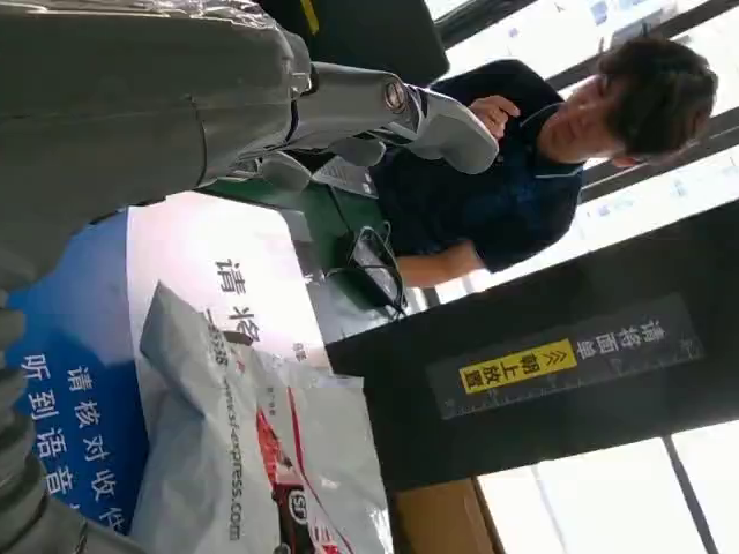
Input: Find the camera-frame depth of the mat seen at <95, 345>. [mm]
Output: 266 mm
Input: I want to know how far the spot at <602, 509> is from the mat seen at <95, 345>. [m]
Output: 3.707 m
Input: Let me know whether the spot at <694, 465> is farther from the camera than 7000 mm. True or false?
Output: false
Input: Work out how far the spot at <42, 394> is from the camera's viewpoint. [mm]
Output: 231 mm
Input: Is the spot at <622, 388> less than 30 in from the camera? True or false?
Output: true
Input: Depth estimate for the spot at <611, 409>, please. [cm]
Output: 36.9 cm
